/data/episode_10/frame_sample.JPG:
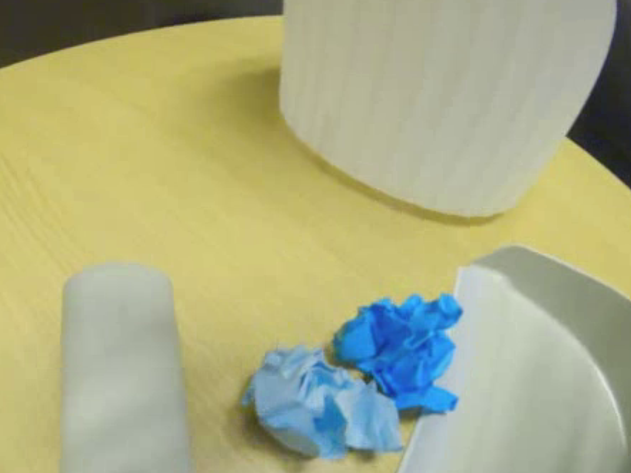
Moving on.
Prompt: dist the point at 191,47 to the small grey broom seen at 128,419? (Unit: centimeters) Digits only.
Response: 43.4

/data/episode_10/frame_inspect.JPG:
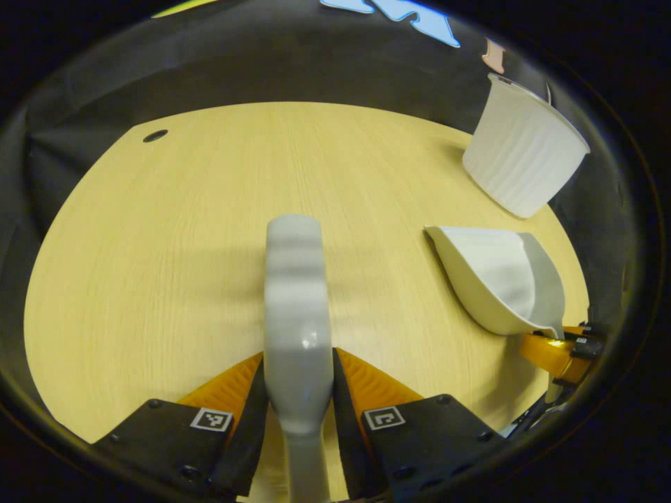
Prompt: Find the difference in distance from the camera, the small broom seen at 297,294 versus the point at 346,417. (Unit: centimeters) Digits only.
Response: 5.1

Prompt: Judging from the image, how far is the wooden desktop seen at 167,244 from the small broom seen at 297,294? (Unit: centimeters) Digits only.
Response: 16.9

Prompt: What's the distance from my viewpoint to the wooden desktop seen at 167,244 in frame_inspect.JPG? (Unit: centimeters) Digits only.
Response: 18.5

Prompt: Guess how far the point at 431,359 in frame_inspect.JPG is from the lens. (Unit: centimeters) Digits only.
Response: 17.5

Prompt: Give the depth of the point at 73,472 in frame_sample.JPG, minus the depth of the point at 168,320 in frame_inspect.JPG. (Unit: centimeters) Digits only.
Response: -5.9

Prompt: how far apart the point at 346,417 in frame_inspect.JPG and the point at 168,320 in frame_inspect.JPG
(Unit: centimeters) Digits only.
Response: 17.3

